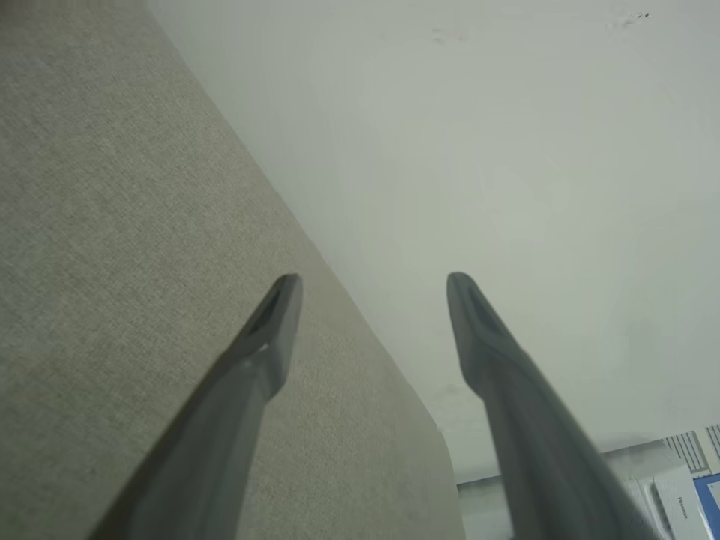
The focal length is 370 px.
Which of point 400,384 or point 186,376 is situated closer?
point 186,376

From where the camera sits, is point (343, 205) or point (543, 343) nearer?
point (343, 205)

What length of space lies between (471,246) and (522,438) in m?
0.642

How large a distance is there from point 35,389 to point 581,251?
2.524ft

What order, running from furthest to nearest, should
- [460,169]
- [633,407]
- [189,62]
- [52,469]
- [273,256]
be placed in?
[633,407] > [460,169] > [189,62] > [273,256] > [52,469]

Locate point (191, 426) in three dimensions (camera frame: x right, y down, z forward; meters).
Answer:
(-0.029, 0.027, 0.064)

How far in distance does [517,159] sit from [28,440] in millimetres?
628

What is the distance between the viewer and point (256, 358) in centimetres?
7.9

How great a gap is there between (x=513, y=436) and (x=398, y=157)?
0.558m

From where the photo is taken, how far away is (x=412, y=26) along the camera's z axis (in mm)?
473

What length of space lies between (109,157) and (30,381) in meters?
0.135

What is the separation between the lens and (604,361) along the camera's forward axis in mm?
850

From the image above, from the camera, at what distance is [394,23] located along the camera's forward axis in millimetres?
472

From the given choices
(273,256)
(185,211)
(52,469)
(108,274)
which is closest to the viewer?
(52,469)

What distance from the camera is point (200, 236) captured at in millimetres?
272

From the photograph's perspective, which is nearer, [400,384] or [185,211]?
[185,211]

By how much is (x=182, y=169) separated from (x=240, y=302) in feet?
0.361

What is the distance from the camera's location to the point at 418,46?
48.8cm

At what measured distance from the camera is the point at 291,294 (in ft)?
0.319

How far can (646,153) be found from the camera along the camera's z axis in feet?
1.836

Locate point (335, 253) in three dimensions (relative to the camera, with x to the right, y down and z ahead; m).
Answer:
(-0.047, -0.033, 0.690)

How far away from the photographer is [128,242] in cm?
21.5

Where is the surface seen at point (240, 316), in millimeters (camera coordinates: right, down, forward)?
(-89, 34, 280)
